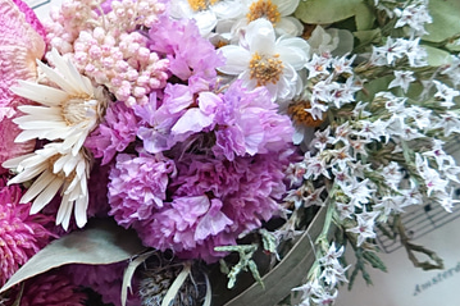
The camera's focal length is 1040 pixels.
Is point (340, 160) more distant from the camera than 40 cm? no
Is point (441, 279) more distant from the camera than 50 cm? no
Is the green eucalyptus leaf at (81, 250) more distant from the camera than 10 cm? yes
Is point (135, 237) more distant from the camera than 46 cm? no
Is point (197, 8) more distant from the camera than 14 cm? yes
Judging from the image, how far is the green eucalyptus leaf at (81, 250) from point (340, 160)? Straight line: 6.1 cm.
